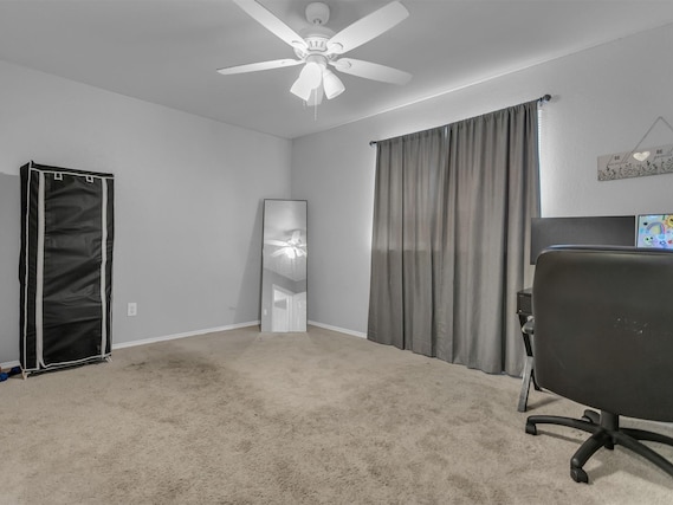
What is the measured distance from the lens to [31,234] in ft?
8.48

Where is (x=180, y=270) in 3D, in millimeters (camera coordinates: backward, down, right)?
(-3814, 186, -1641)

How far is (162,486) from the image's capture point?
4.94 ft

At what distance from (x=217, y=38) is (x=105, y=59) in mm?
971

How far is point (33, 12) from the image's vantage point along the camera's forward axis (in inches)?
84.2

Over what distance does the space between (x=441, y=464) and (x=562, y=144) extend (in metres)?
2.32

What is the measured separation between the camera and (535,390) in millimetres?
2646

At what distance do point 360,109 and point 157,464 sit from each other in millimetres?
3372

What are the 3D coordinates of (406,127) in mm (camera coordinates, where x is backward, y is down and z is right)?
(-3673, -1232, 681)

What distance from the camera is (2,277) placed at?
109 inches

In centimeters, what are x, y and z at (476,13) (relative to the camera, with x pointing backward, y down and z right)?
(-220, -140, 81)

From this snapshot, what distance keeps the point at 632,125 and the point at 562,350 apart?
172 cm

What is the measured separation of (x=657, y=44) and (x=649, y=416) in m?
2.24

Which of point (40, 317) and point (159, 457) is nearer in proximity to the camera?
point (159, 457)

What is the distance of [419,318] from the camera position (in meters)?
3.49

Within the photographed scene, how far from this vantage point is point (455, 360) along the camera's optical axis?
3.21 metres

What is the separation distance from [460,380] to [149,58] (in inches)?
131

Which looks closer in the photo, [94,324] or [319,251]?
[94,324]

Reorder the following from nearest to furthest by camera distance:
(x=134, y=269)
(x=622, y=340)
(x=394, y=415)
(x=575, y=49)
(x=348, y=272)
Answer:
(x=622, y=340) → (x=394, y=415) → (x=575, y=49) → (x=134, y=269) → (x=348, y=272)

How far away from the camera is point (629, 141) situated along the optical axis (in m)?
2.45

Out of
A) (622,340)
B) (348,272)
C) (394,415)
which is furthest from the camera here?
(348,272)

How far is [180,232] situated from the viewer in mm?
3800
